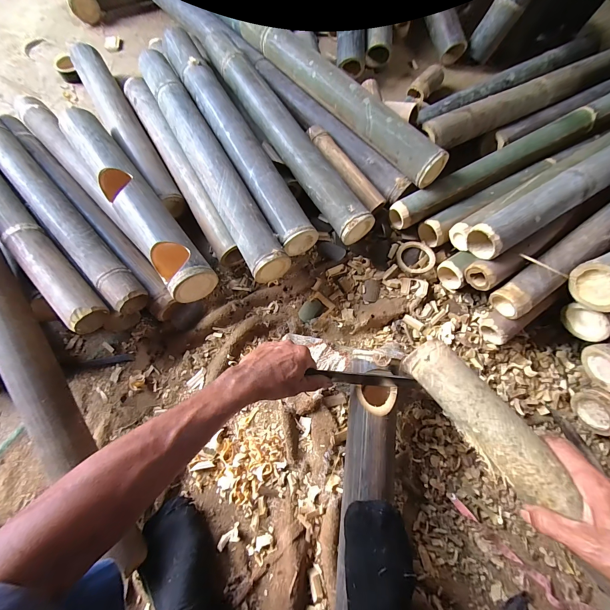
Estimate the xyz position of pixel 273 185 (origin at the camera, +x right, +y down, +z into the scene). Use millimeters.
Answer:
(-59, -225, 541)

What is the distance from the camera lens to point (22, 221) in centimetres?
52.6

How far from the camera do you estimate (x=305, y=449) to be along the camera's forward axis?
52.3cm

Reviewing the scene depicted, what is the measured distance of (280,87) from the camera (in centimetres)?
70.4

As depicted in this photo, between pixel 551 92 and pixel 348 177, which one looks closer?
pixel 348 177

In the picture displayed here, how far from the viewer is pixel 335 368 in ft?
1.689

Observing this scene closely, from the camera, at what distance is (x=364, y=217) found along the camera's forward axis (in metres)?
0.537

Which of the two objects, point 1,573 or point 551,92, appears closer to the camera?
point 1,573

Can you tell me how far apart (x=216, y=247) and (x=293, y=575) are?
58.6cm

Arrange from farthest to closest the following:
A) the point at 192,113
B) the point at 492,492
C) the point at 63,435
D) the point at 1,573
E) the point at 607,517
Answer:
the point at 192,113, the point at 492,492, the point at 63,435, the point at 607,517, the point at 1,573

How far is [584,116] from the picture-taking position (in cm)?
63.6

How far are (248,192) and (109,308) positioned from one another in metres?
0.330

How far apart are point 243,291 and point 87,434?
358 millimetres

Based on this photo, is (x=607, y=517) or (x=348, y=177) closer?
(x=607, y=517)

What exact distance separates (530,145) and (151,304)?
86.7 centimetres

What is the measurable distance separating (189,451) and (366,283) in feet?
1.471

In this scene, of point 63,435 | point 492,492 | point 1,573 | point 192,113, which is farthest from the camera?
point 192,113

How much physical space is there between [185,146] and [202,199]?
112 millimetres

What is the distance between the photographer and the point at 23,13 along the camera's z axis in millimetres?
875

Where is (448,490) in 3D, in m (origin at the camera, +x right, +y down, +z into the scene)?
(0.249, 0.322, 0.499)

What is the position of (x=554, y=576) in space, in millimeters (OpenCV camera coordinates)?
(406, 443, 467)

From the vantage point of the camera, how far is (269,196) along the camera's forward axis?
0.538 metres

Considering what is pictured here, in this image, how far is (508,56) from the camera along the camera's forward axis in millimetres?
819
